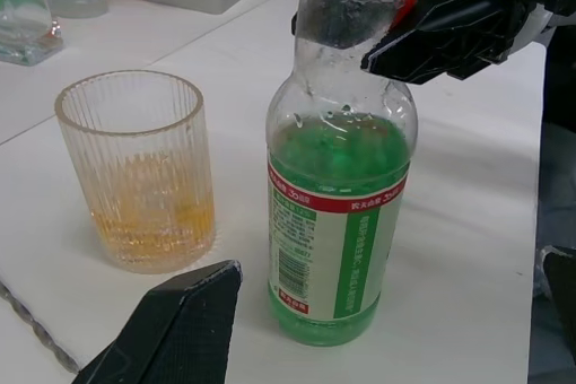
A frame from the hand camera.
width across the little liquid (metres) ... 0.064
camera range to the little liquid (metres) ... 0.241
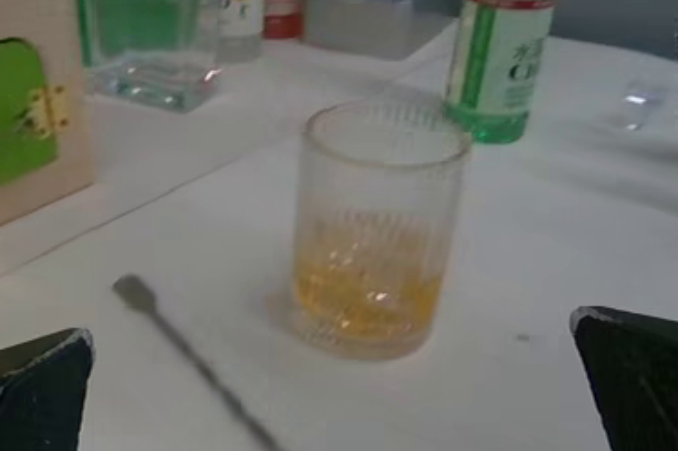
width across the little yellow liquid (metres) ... 0.065
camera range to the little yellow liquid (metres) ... 0.304
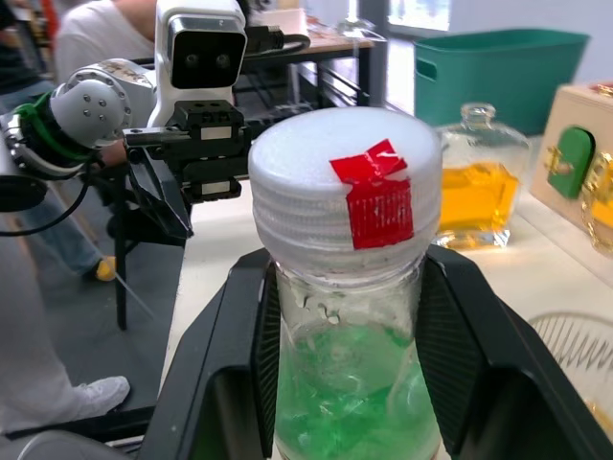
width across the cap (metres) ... 0.034
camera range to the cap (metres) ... 0.060
